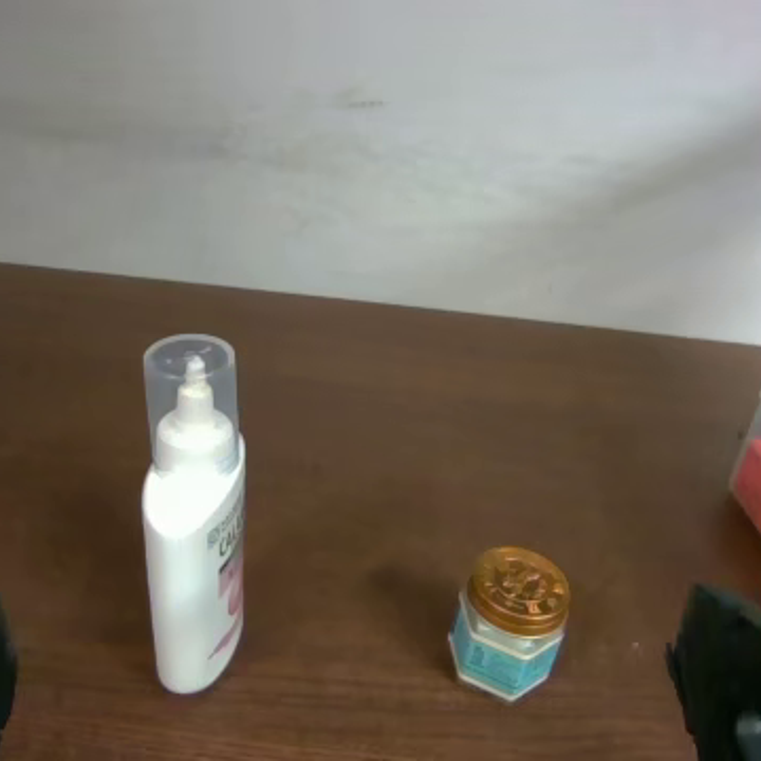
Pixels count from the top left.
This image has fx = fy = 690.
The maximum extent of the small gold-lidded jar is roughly 0.059 metres.
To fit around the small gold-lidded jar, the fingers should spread 0.041 metres.
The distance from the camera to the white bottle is 0.226 metres.
